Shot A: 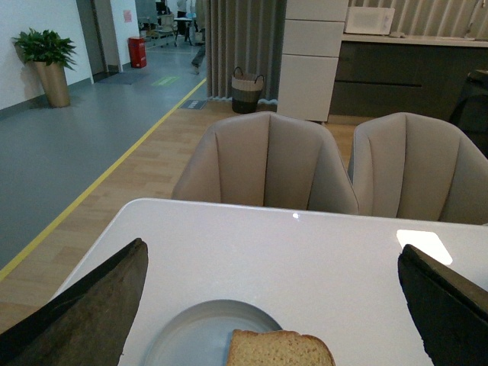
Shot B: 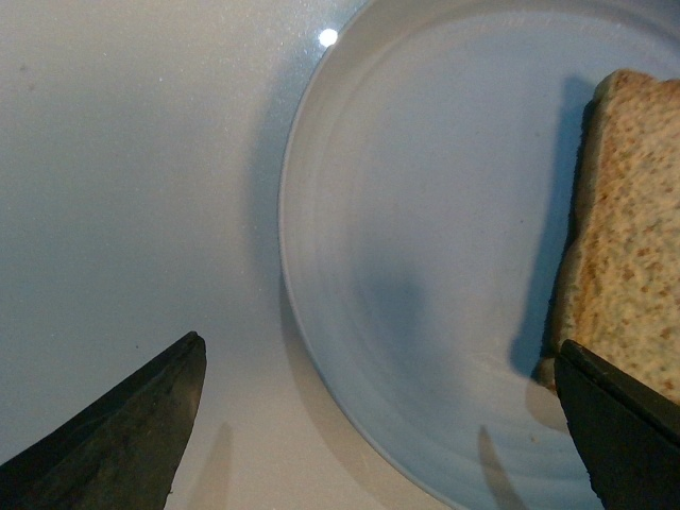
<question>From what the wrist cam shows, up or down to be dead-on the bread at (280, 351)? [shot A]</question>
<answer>Down.</answer>
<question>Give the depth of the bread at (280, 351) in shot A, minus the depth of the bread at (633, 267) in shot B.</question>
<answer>10.4 inches.</answer>
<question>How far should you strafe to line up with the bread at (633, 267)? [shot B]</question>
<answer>3.2 inches right.</answer>
